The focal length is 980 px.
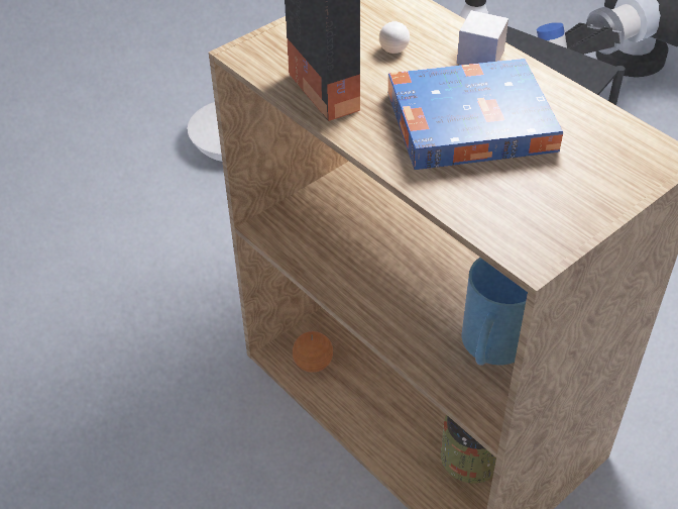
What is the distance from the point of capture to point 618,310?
102.4cm

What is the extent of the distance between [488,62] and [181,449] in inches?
26.95

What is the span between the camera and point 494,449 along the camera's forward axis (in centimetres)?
104.0

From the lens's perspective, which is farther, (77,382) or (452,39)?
(77,382)

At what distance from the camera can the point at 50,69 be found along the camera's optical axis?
199.2cm

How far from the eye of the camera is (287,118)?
1.230 metres

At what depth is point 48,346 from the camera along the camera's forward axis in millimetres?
1497

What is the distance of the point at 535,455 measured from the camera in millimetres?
1104

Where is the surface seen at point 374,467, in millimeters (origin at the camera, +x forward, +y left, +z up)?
(1332, -49, -288)

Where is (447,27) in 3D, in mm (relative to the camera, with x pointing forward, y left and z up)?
(1123, -124, 260)

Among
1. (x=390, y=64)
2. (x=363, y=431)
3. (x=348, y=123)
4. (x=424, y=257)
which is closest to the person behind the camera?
(x=348, y=123)

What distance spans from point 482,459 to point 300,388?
0.299 metres

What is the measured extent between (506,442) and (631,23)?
0.951 m

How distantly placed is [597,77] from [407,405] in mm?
576

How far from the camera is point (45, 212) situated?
1702mm

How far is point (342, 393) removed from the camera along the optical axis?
141.8 cm

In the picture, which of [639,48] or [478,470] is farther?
[639,48]

